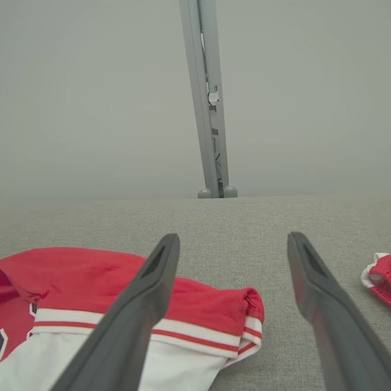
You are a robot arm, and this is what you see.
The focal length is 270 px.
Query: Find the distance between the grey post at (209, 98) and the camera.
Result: 66.6 cm.
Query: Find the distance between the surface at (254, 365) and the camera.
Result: 19.1 cm.
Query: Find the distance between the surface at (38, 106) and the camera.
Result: 73.6 cm.
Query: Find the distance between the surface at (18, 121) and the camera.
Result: 76.6 cm.
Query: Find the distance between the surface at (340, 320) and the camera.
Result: 6.3 cm.
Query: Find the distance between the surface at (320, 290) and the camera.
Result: 7.2 cm.
